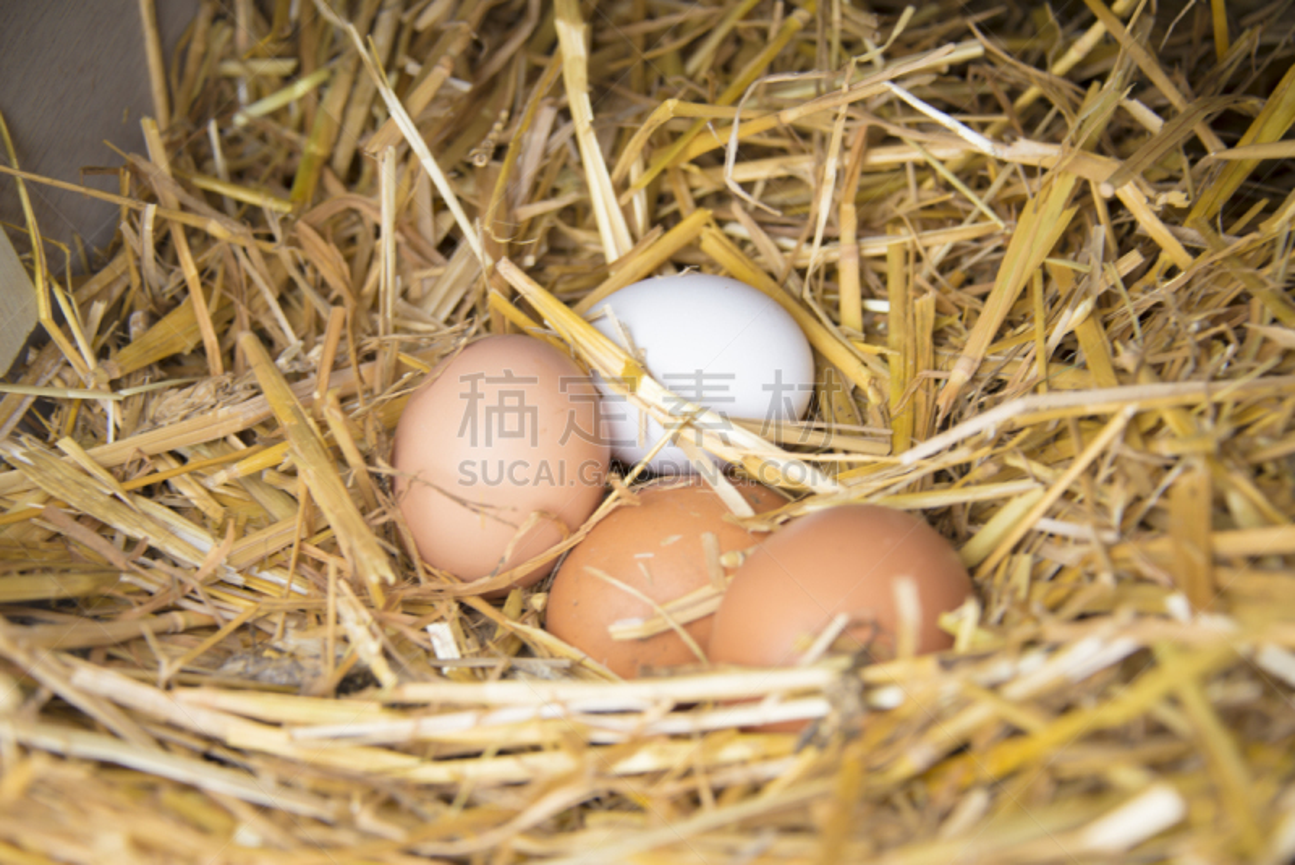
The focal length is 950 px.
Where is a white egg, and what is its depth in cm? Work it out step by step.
Position in the image: (703, 358)
Opposite edges: (596, 379), (811, 350)
Size in the image = sqrt((811 - 596)^2 + (379 - 350)^2) = 217 px
Actual size ≈ 5.7 cm
Distance = focal length * actual size / size in the image = 950 * 5.7 / 217 = 25.0 cm
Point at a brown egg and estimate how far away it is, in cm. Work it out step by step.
Position in the image: (836, 585)
Opposite edges: (716, 617), (955, 556)
Size in the image = sqrt((955 - 716)^2 + (617 - 556)^2) = 247 px
Actual size ≈ 5.0 cm
Distance = focal length * actual size / size in the image = 950 * 5.0 / 247 = 19.2 cm
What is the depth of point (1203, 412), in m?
0.200
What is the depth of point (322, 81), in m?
0.306
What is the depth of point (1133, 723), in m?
0.157
